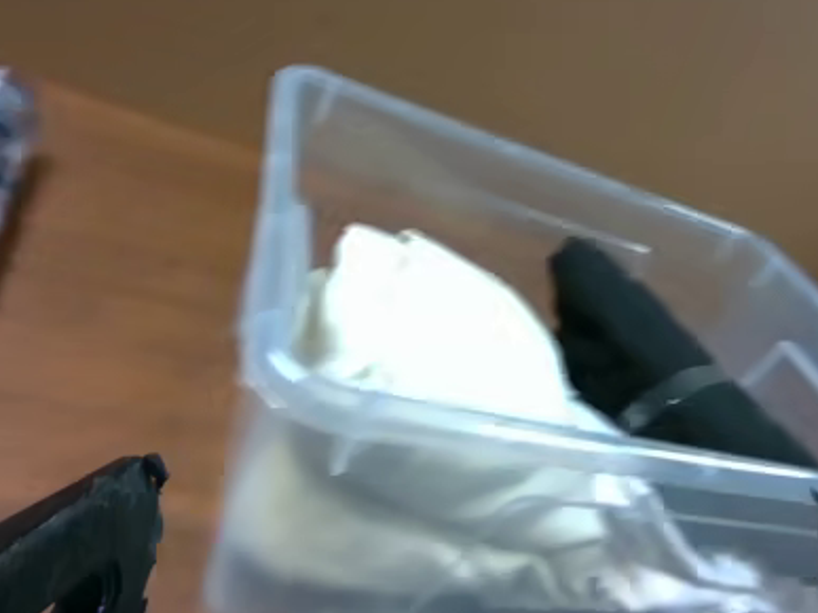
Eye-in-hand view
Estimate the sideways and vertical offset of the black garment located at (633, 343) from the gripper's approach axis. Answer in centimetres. 7.8 right and 14.9 down
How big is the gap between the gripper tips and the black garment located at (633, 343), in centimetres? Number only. 30.8
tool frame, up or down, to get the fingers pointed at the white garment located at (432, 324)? down
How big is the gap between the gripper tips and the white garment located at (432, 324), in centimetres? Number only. 22.9
